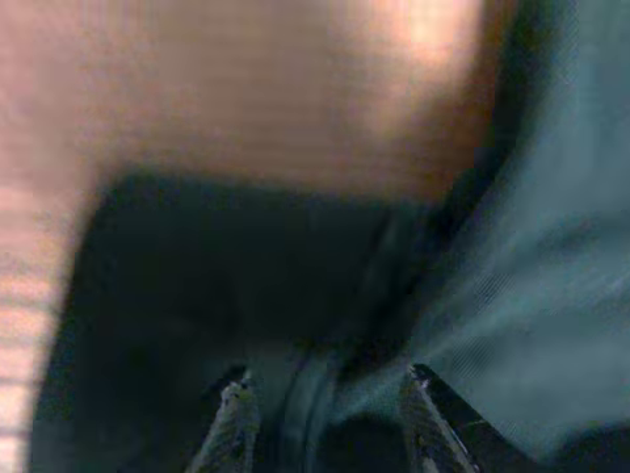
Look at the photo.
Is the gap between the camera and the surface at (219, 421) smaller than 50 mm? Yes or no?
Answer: no
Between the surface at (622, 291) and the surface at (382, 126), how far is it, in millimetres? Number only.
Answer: 102
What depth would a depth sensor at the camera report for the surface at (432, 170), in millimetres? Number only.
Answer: 123
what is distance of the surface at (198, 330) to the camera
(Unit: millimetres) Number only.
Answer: 114
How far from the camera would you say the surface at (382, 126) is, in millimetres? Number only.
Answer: 119
